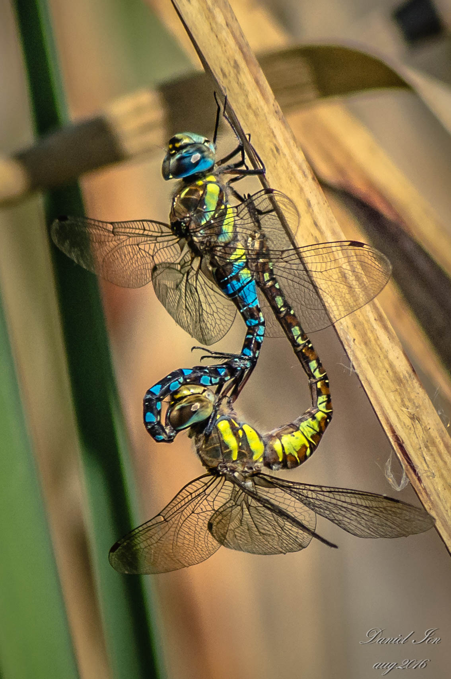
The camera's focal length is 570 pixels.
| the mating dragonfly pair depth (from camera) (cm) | 8.9 |
